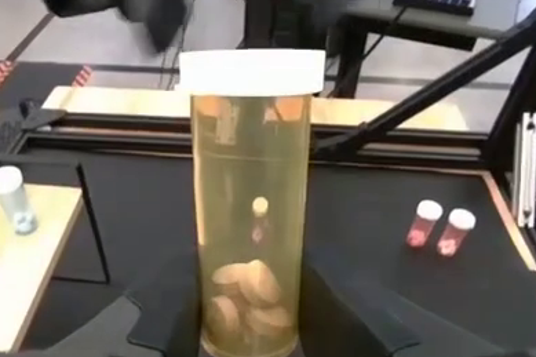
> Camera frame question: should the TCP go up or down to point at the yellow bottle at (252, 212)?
up
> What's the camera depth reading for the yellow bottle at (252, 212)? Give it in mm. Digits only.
87
